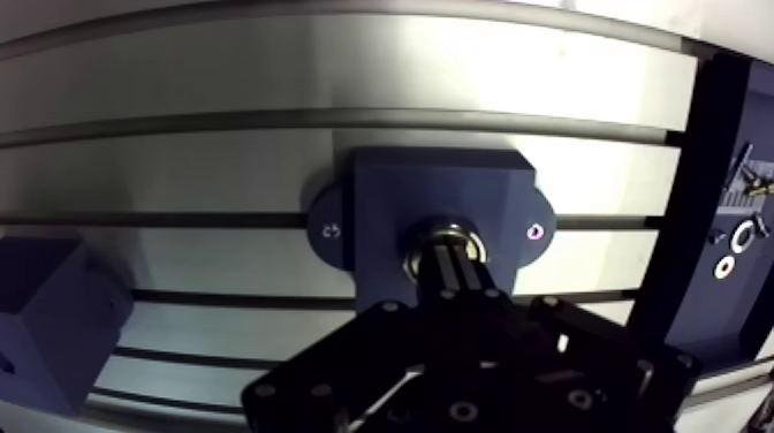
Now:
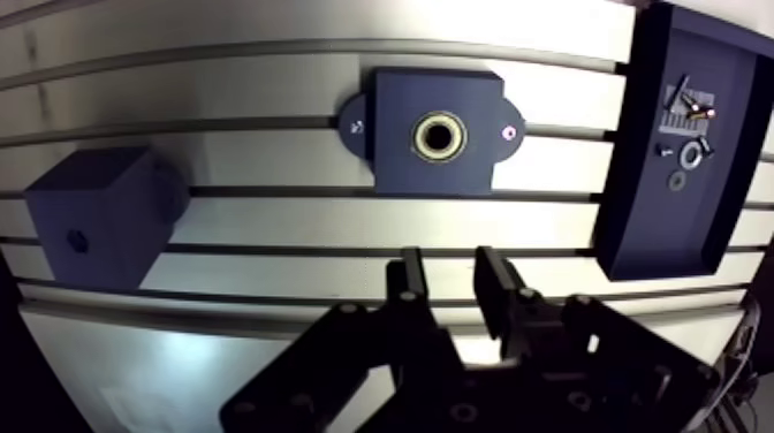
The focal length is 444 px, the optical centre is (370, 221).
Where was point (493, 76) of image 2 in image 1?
[518, 161]
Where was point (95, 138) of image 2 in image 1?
[22, 224]
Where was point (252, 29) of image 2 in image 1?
[188, 96]
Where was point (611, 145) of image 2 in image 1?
[655, 233]
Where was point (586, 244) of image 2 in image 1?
hidden
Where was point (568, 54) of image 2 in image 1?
[612, 122]
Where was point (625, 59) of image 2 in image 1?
[682, 127]
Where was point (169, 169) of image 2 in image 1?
[106, 269]
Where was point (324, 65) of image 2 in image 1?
[285, 144]
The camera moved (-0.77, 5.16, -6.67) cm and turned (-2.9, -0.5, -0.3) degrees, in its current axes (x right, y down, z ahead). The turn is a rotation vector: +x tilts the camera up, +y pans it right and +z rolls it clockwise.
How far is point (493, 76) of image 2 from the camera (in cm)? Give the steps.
Match in image 1: (518, 161)
Lens distortion: too large to triangulate
Depth ≈ 24.7 cm
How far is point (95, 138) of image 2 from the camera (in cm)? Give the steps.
Match in image 1: (22, 224)
Lens distortion: too large to triangulate
Depth ≈ 28.0 cm
